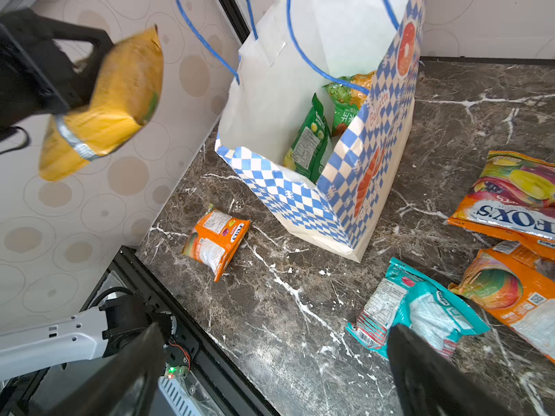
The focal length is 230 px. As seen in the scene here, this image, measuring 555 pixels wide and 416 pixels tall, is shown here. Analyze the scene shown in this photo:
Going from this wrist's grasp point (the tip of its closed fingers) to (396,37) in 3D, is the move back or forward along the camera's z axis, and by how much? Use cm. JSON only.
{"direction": "forward", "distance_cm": 12.2}

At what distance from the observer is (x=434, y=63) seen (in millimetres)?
500

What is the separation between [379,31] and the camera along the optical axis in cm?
34.0

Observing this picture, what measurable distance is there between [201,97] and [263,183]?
615 mm

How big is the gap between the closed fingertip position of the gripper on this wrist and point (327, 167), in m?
0.144

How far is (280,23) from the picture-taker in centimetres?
32.4

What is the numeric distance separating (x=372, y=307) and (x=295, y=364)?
16.0 centimetres

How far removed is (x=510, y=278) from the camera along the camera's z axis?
11.15 inches

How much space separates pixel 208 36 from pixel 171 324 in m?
0.734

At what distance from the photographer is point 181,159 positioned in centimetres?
75.2

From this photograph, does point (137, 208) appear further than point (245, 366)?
Yes

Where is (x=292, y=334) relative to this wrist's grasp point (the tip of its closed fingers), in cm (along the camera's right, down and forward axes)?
(2.6, 15.8, 31.8)

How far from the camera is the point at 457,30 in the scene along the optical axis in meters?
0.471

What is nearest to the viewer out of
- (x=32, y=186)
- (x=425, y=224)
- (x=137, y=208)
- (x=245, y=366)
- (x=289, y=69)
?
(x=289, y=69)

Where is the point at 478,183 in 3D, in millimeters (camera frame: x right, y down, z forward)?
(303, -35, 353)

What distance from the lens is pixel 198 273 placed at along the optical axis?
0.544m

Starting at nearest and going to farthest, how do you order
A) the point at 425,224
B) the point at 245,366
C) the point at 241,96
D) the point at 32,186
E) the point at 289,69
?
the point at 241,96 → the point at 289,69 → the point at 425,224 → the point at 245,366 → the point at 32,186

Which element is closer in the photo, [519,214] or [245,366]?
[519,214]

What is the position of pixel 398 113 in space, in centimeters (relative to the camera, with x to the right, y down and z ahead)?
(14.8, -10.8, 28.6)

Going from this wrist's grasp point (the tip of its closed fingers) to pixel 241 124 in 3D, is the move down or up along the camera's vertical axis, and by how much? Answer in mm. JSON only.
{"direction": "up", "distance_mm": 153}

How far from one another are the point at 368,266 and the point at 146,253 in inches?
22.52

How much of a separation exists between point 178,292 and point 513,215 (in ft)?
2.029

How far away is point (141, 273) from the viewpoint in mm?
615

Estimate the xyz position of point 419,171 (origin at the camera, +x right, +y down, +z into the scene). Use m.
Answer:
(0.260, -0.062, 0.429)

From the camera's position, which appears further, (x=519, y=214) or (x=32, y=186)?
(x=32, y=186)

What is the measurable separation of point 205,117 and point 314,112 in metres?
0.477

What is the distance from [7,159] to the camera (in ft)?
1.500
